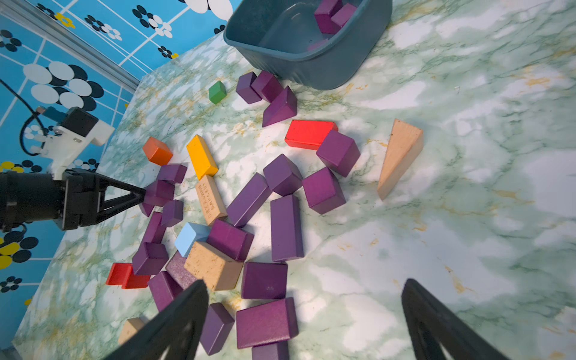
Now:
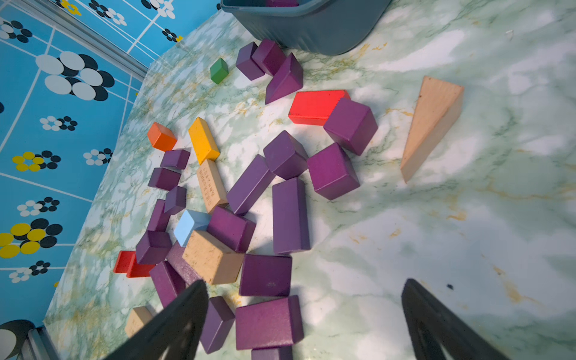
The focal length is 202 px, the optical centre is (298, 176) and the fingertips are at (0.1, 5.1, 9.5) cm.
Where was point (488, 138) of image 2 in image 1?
[442, 167]
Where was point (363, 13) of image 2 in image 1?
[349, 63]
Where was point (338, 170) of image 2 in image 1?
[328, 189]
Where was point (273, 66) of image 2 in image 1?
[270, 94]
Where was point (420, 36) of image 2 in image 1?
[393, 82]
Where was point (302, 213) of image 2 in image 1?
[297, 226]
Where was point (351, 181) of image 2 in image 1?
[339, 199]
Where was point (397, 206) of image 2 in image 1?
[375, 219]
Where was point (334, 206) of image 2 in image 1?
[324, 219]
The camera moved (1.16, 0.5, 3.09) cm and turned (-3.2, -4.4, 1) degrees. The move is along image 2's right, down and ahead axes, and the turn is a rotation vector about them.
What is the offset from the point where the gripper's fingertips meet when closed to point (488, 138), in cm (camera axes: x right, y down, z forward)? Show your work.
Match in image 1: (442, 167)
Lens distortion: small
Corrected for the turn = (442, 167) rotated by (3.2, 4.4, -1) degrees = (467, 152)
Shift in x = 467 − 488 = -21 px
Pixels from centre = 467 − 298 = 169 px
Depth = (focal length × move right − pixels from centre × move ahead) ÷ shift = (202 × 1.16 − 169 × 3.09) ÷ (-21) = (234.32 − 522.21) ÷ (-21) = -287.89 ÷ (-21) = 13.7 cm
Right of the camera ≈ 12.9 cm
Down from the camera ≈ -2.4 cm
Offset = (right, down, depth) − fingertips = (12.9, -2.4, 13.7) − (0.1, 5.1, 9.5) = (12.8, -7.5, 4.2) cm
Between the fingers? no
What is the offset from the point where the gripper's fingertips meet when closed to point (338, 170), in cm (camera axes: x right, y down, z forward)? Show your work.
Match in image 1: (328, 189)
Lens distortion: small
Corrected for the turn = (328, 189) rotated by (3.2, 4.4, -1) degrees = (344, 177)
Shift in y = 177 − 170 = 7 px, too small to triangulate
Depth ≈ 14.7 cm
Right of the camera = (x − centre x) × depth ÷ focal length = (338 − 298) × 14.7 ÷ 202 = 2.9 cm
Down from the camera = (y − centre y) × depth ÷ focal length = (170 − 176) × 14.7 ÷ 202 = -0.4 cm
Offset = (right, down, depth) − fingertips = (2.9, -0.4, 14.7) − (0.1, 5.1, 9.5) = (2.8, -5.5, 5.2) cm
Between the fingers? no
